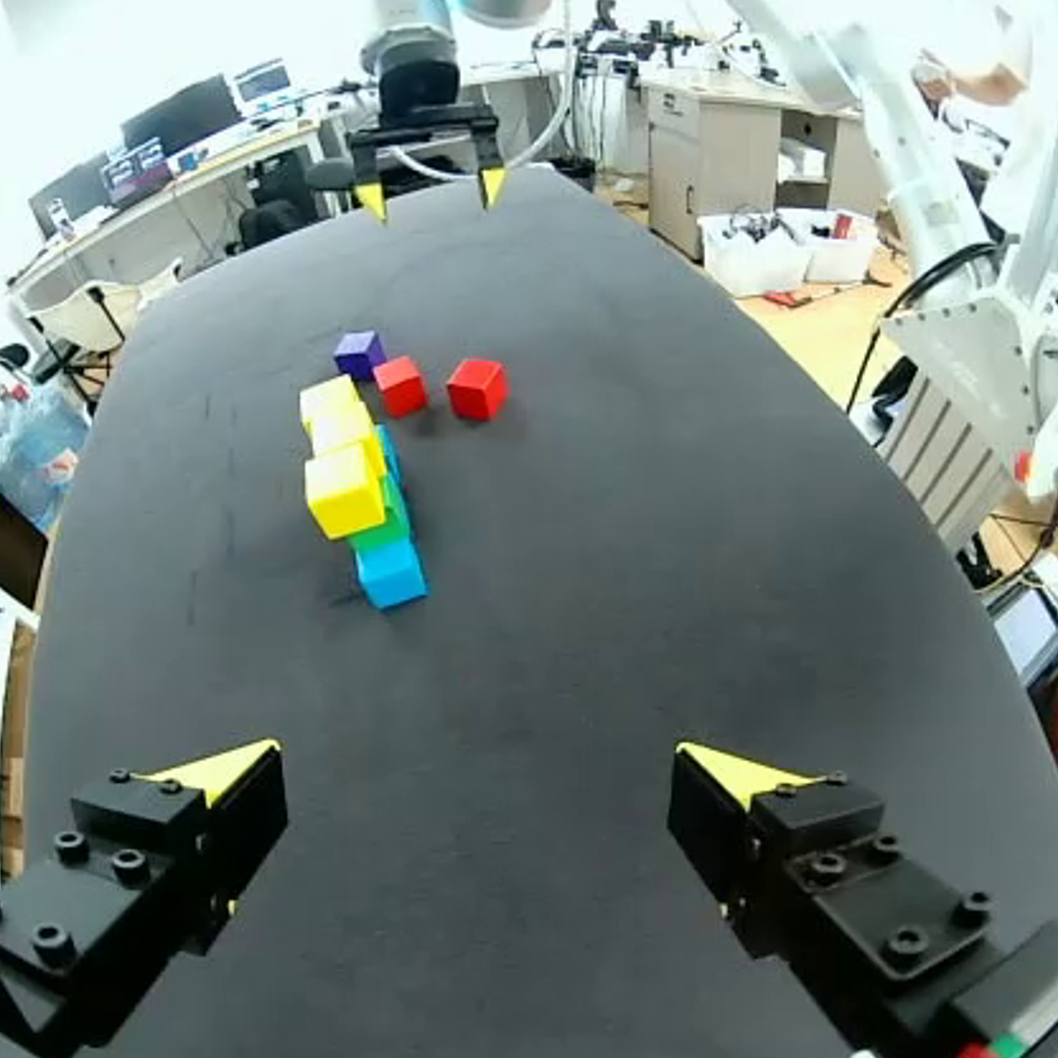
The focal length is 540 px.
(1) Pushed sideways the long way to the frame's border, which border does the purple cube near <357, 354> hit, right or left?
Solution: right
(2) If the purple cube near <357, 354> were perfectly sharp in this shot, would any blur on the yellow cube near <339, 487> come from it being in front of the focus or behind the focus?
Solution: in front of the focus
